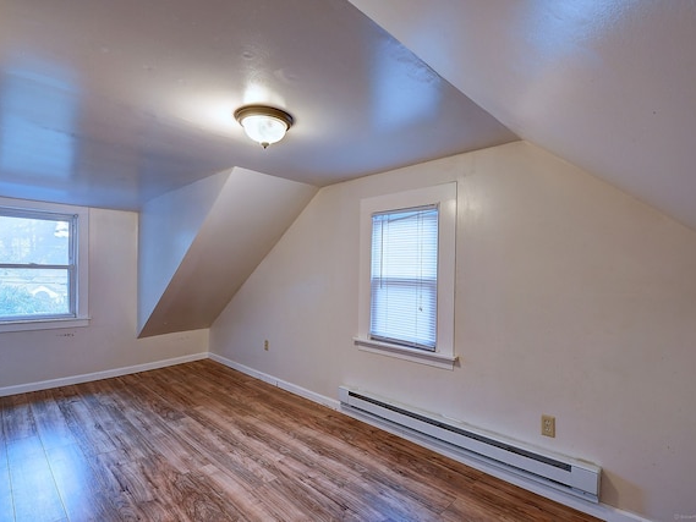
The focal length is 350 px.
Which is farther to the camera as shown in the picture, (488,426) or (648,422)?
(488,426)

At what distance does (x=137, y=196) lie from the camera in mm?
3608

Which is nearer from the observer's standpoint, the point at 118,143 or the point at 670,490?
the point at 670,490

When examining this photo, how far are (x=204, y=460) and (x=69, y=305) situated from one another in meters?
2.79

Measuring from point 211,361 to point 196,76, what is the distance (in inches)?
163

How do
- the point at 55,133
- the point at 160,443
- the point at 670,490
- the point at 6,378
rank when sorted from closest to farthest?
the point at 670,490
the point at 55,133
the point at 160,443
the point at 6,378

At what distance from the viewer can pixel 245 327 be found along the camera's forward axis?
4.30m

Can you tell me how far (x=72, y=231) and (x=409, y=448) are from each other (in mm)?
4151

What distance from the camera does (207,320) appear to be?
15.7ft

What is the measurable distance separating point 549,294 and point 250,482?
6.97ft

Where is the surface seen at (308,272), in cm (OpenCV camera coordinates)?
(-39, 11, 349)

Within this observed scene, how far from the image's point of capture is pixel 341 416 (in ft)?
10.0

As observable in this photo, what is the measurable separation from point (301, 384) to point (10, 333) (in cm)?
298

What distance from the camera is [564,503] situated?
1.93 meters

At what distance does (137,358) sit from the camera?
432 cm

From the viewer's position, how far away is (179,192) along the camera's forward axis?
3.38 metres

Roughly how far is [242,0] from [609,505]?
2.76 m

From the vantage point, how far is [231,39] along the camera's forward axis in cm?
121

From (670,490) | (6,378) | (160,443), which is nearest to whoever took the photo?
(670,490)

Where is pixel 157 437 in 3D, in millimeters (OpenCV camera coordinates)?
(-1466, 1354, 2678)

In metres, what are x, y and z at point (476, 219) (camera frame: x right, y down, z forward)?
(0.86, -0.28, 2.32)

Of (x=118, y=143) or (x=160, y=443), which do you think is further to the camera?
(x=160, y=443)

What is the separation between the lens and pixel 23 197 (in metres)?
3.52
